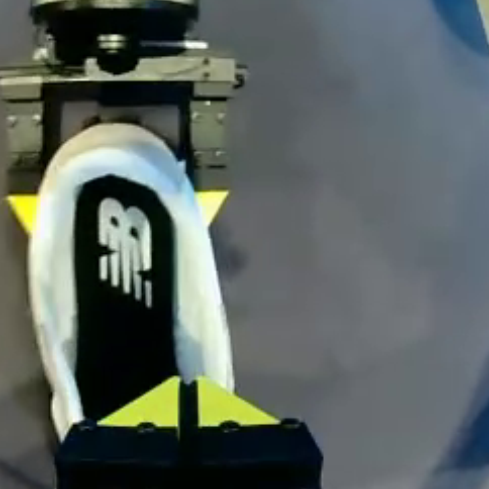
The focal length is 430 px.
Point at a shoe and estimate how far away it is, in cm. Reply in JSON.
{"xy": [124, 287], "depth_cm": 23.6}
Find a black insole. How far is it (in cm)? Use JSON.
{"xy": [124, 237], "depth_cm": 23.4}
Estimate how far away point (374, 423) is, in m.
0.294
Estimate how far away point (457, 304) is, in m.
0.308
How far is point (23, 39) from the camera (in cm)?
26.8
